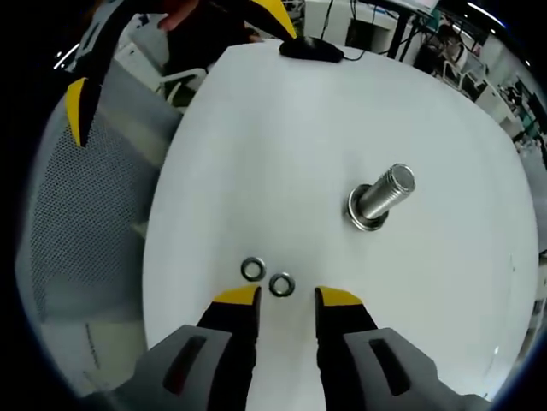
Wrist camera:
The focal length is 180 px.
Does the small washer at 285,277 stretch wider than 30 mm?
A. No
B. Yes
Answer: A. No
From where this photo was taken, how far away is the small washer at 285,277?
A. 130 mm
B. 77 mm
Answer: A. 130 mm
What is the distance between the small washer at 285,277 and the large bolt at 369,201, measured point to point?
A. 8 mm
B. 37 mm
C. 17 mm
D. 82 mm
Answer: D. 82 mm
